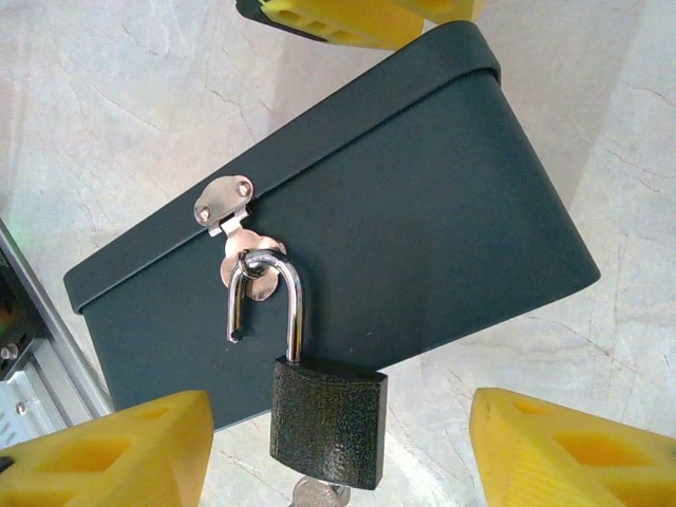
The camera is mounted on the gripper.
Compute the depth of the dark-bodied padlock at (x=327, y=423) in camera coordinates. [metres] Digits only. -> 0.10
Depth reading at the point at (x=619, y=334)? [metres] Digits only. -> 0.20
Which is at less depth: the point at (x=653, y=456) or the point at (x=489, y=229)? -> point at (x=653, y=456)
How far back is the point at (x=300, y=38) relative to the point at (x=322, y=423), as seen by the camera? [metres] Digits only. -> 0.16
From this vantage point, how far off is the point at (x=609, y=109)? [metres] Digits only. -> 0.20
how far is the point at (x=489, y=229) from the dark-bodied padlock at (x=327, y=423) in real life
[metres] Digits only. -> 0.06
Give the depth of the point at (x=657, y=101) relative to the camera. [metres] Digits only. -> 0.19
